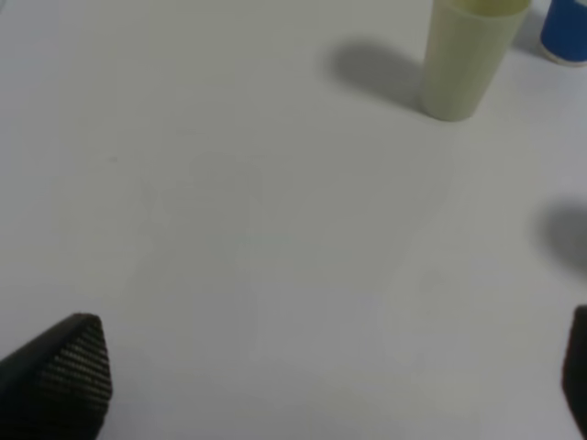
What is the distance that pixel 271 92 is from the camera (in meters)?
0.46

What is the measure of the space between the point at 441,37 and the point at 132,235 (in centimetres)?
25.0

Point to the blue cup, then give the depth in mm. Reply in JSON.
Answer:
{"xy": [570, 27], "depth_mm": 434}

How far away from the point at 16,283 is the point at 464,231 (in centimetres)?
30.2

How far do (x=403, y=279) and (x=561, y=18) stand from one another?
248mm

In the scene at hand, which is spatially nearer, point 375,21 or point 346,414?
point 346,414

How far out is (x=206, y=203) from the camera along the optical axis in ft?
1.32

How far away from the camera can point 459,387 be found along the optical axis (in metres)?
0.32

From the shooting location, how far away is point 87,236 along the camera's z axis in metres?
0.39

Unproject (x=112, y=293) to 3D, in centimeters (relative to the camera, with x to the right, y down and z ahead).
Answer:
(-12.2, 4.6, 36.5)

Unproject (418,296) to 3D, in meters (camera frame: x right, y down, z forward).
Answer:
(0.077, 0.047, 0.356)

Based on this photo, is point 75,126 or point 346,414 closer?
point 346,414

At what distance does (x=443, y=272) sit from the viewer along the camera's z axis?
0.36m

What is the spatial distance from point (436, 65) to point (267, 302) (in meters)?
0.20

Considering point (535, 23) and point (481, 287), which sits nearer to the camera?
point (481, 287)

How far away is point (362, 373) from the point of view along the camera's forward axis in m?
0.33

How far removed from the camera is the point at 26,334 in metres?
0.35

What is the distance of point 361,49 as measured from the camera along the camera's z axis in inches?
19.08
